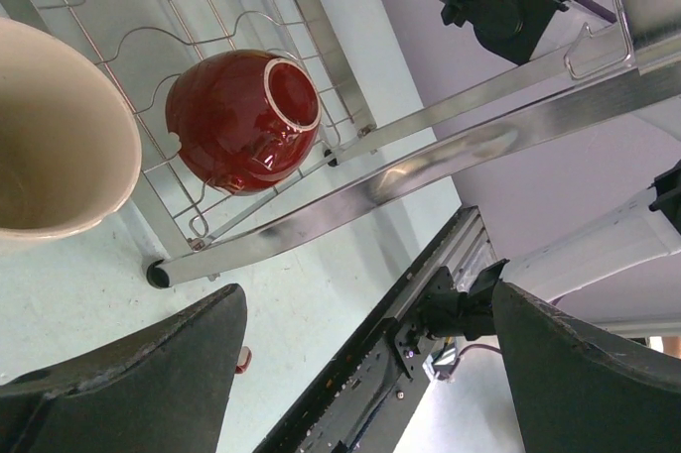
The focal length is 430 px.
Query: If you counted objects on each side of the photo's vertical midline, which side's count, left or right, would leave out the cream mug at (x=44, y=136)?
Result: Right.
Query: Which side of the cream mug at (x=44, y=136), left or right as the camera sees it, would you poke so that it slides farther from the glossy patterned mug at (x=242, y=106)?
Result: Right.
